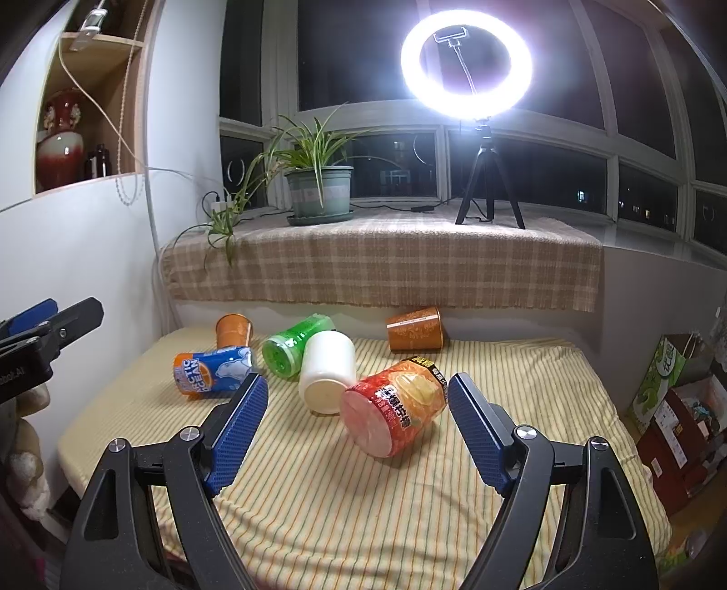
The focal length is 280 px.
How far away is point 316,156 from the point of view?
0.48 metres

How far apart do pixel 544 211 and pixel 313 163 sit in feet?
3.45

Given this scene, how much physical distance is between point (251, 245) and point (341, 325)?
221mm

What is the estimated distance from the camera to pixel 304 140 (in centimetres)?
47.0

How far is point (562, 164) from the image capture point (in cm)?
89.0

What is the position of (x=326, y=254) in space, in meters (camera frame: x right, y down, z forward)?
(-0.054, -0.076, 0.457)

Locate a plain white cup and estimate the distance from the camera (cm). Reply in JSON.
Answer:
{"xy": [327, 370], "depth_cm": 30.6}

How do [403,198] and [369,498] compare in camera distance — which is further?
[403,198]

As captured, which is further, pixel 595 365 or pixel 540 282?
pixel 595 365

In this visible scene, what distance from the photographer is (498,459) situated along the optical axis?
65 millimetres

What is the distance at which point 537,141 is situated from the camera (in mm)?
873

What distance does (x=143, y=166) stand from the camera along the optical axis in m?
0.44

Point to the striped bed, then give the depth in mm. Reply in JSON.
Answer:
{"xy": [363, 508], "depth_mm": 203}

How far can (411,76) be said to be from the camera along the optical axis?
40.5cm

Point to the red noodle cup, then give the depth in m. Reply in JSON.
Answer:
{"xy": [395, 413], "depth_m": 0.230}

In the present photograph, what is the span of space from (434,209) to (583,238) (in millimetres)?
392

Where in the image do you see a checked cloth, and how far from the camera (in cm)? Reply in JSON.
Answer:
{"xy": [386, 267], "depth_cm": 44.2}

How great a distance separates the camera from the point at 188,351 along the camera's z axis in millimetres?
469

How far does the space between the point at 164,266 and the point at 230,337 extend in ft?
1.04

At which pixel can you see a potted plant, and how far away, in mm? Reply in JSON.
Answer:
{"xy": [320, 188], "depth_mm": 445}

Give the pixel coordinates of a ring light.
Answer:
(465, 61)

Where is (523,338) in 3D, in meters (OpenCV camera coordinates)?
(0.296, 0.069, 0.437)

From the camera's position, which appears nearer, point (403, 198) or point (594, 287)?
point (594, 287)
